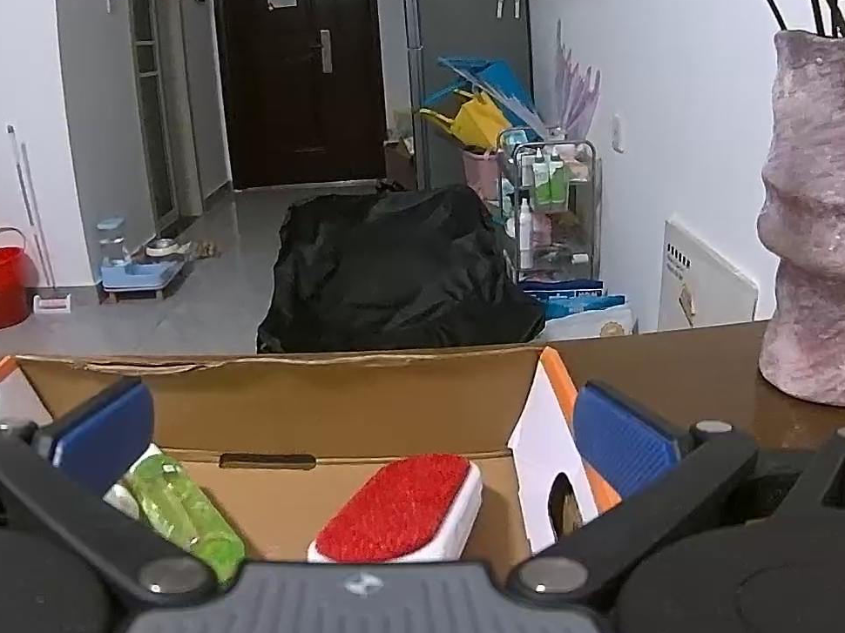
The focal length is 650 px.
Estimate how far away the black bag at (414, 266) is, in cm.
143.1
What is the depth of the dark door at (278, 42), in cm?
467.8
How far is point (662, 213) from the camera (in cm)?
137.8
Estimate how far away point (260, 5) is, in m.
4.419
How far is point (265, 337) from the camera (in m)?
1.139
